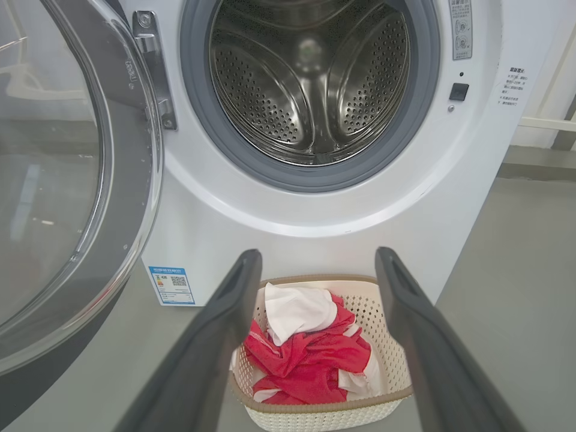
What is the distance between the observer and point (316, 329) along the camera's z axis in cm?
50.7

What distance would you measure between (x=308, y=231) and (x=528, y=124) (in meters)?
1.432

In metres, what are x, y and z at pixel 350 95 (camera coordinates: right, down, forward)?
(0.098, -0.186, 0.447)

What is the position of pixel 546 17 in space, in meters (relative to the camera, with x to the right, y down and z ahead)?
(0.303, -0.236, 0.305)

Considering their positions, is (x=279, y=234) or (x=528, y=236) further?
(x=528, y=236)

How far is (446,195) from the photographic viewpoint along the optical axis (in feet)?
1.495

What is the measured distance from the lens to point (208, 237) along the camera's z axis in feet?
1.772

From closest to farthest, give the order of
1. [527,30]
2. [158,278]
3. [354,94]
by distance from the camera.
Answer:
1. [527,30]
2. [354,94]
3. [158,278]

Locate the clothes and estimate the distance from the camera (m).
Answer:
(305, 353), 0.491 m

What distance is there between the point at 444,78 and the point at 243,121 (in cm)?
29.9

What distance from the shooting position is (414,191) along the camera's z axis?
474 millimetres

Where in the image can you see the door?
(24, 192)

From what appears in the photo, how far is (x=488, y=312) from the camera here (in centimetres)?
66.9

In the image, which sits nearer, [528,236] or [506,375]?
[506,375]

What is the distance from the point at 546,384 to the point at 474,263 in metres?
0.362

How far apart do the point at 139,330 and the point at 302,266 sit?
0.346 metres

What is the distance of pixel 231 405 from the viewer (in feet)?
1.552

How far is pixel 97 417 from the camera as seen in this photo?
462 millimetres

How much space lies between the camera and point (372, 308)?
0.569 m
